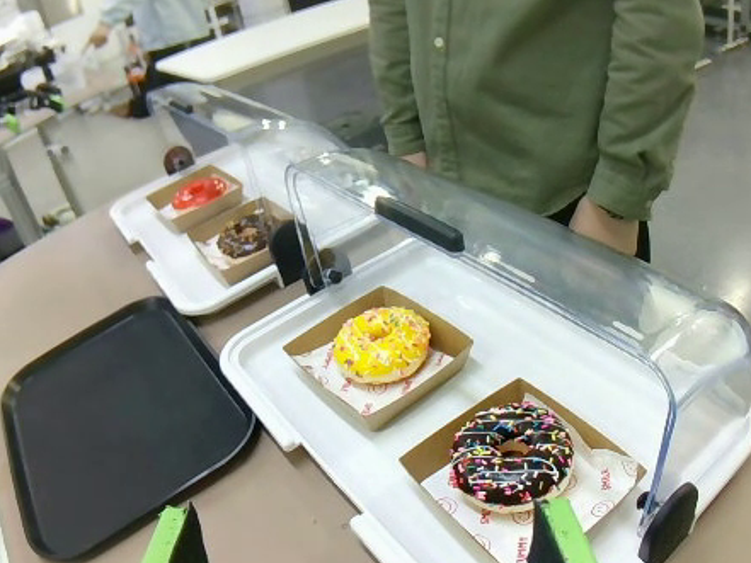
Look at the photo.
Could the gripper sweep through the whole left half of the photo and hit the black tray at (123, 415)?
yes
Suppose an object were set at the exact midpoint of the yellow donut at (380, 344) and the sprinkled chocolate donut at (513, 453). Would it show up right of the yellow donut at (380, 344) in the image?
yes
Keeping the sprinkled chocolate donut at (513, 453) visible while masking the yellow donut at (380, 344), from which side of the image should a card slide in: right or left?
left
